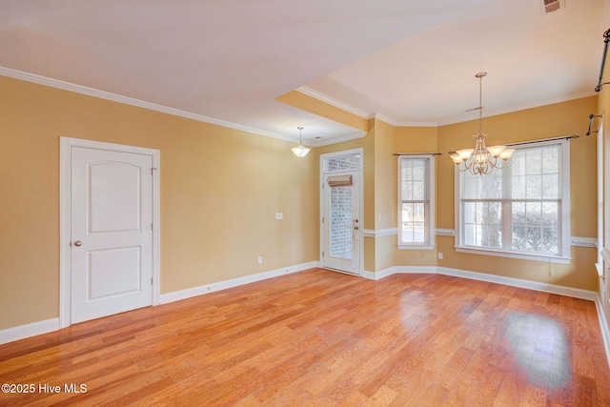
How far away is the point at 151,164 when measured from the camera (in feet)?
12.0

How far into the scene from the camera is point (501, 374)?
2186mm

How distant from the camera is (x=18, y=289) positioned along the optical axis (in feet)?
9.04

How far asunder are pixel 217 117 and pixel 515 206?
202 inches

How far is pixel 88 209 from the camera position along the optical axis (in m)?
3.19

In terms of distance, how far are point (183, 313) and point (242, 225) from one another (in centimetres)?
169

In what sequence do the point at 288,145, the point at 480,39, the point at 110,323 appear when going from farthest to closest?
1. the point at 288,145
2. the point at 110,323
3. the point at 480,39

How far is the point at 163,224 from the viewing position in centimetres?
377

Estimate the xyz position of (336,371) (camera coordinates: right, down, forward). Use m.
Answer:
(0.27, 1.41, 2.22)

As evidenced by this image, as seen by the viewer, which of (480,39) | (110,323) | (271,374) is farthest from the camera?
(110,323)

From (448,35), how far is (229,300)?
13.5 ft

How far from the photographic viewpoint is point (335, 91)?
152 inches

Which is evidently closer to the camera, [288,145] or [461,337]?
[461,337]

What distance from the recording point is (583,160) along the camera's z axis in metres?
3.83

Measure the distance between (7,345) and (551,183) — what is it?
7.19 metres

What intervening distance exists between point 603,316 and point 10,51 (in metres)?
6.47

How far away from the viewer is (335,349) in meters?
2.56

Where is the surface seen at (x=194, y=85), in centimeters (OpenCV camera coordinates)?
(-128, -137, 308)

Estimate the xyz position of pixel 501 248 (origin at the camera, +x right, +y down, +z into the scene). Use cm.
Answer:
(342, 78, 461)

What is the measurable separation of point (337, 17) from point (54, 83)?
316 centimetres

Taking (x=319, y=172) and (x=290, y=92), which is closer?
(x=290, y=92)

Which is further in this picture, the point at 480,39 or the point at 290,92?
the point at 290,92

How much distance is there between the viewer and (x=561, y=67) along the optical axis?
124 inches
